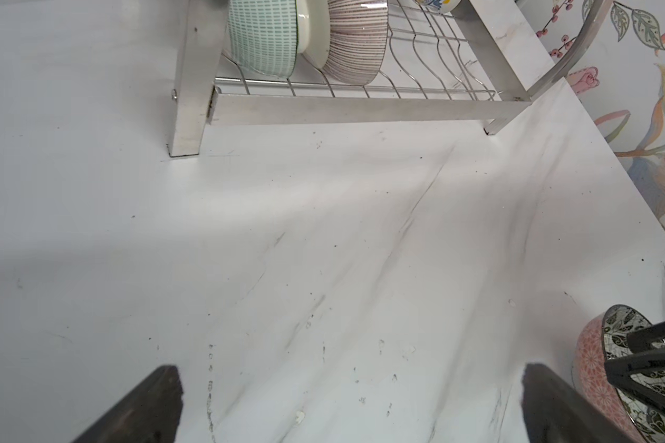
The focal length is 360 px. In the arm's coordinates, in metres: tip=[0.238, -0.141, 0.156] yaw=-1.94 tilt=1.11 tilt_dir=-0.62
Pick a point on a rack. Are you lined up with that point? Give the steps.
Rack: at (226, 102)
Spot straight below the gripper: (236, 415)
Gap right in the image: about -0.045 m
Gap up in the image: about 0.155 m
Image right, in the arm's axes = (cos(yaw), sin(yaw)) = (cos(-1.94), sin(-1.94)) = (-0.361, -0.933)
Image up, in the arm's axes = (-sin(yaw), cos(yaw)) = (0.933, -0.361)
Move = gap right * image right + gap up * image up = -0.045 * (-0.361, -0.933) + 0.155 * (0.933, -0.361) = (0.161, -0.014) m
Target = tip + move = (0.238, -0.141) + (0.161, -0.014) = (0.399, -0.155) m
Length of the move = sqrt(0.161^2 + (-0.014)^2) = 0.162 m
Lined up (within 0.02 m)? 0.162 >= 0.02, so no
